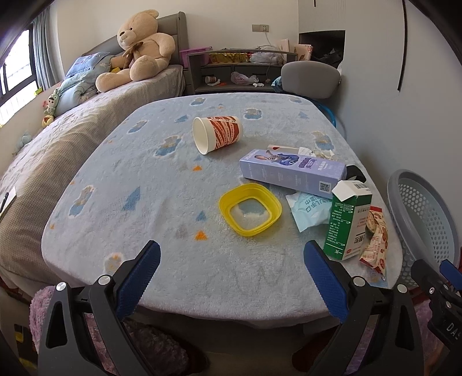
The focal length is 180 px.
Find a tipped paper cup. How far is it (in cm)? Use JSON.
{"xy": [217, 134], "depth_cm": 29.3}
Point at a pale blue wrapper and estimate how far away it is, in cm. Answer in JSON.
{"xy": [311, 209], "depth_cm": 19.9}
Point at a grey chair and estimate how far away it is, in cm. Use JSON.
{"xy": [310, 79], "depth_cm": 73.7}
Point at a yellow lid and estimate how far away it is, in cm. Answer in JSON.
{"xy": [250, 209], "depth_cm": 23.9}
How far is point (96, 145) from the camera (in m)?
0.525
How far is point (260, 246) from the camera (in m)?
0.202
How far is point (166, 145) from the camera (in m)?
0.364
